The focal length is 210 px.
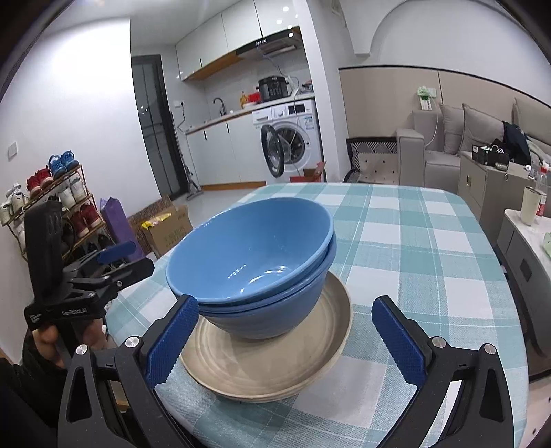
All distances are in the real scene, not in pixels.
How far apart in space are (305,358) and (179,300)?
5.56 inches

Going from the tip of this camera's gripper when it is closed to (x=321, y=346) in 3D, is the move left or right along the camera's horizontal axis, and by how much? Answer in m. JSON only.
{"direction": "right", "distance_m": 0.035}

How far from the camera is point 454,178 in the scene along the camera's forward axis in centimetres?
106.3

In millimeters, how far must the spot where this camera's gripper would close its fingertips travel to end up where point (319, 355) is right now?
97

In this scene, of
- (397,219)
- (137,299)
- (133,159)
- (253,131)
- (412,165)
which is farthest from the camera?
(253,131)

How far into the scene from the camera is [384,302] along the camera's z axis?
9.8 cm

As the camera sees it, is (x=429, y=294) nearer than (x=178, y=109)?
Yes

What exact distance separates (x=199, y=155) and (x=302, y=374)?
285.9 cm

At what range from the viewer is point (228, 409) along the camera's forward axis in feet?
0.51

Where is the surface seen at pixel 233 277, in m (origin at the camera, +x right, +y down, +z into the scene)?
(-0.064, 0.048, 0.250)

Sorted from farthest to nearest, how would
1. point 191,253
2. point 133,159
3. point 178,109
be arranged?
point 178,109 > point 133,159 > point 191,253

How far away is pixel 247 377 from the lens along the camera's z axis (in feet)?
0.56

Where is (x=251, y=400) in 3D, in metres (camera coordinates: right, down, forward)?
(-0.028, 0.133, 0.135)

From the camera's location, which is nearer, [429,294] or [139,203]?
[429,294]

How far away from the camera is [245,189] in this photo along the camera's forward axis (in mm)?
2401

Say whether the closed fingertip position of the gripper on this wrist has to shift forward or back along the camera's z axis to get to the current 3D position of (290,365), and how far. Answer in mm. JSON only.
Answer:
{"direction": "forward", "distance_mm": 50}

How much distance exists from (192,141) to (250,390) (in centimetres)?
292.4

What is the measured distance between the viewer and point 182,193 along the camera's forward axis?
8.493ft

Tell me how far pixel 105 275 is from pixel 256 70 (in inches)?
109.92

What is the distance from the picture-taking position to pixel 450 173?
106.2cm

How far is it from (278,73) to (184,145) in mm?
1531

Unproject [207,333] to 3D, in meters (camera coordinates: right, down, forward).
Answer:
(-0.096, 0.116, 0.226)

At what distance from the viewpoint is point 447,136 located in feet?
4.14

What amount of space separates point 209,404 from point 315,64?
6.458ft

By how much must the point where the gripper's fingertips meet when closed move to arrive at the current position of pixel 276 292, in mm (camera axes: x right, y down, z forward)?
(-7, -2, 4)

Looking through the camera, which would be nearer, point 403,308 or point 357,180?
point 403,308

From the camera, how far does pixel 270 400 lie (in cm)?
13.8
